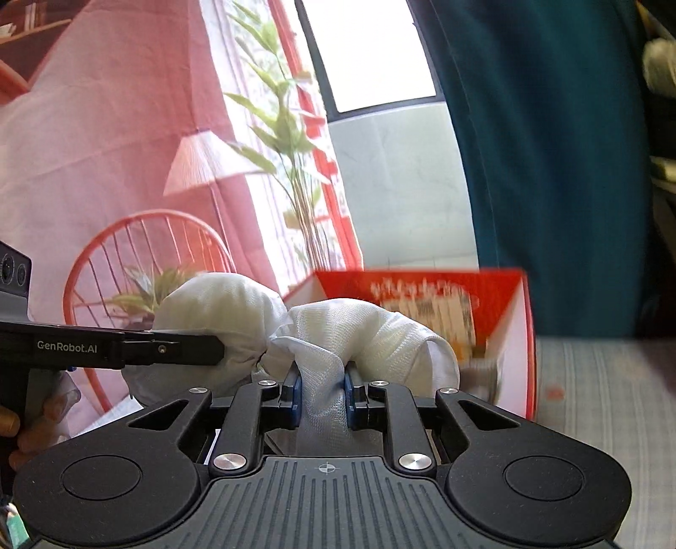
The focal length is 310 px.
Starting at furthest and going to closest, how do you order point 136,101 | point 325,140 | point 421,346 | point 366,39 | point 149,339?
1. point 366,39
2. point 325,140
3. point 136,101
4. point 149,339
5. point 421,346

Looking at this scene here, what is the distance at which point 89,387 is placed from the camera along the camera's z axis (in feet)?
1.520

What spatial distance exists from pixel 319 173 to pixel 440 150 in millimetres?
1167

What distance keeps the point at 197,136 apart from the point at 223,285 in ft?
1.956

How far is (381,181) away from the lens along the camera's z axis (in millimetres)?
1899

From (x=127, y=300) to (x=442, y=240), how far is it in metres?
1.877

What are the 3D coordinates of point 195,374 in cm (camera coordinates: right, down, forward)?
(-7.4, 4.6, 16.7)

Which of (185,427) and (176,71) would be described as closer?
(185,427)

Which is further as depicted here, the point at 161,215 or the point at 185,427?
the point at 161,215

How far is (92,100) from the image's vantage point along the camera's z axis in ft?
1.292

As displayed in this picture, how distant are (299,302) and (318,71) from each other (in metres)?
1.966

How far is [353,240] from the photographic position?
3.595ft

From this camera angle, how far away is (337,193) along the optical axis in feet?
3.327

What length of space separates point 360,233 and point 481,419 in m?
2.094

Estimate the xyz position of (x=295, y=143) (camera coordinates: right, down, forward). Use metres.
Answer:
(-0.085, -0.444, 0.843)

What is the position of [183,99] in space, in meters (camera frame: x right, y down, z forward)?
(-0.315, -0.437, 0.553)

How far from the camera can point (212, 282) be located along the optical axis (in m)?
0.177

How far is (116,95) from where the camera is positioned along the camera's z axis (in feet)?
1.413

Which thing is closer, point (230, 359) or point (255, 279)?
point (230, 359)

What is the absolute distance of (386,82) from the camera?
5.470ft

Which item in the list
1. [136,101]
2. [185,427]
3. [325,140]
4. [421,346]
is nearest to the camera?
[185,427]

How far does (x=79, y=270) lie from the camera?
1.450 feet

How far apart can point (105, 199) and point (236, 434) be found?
59.5 centimetres
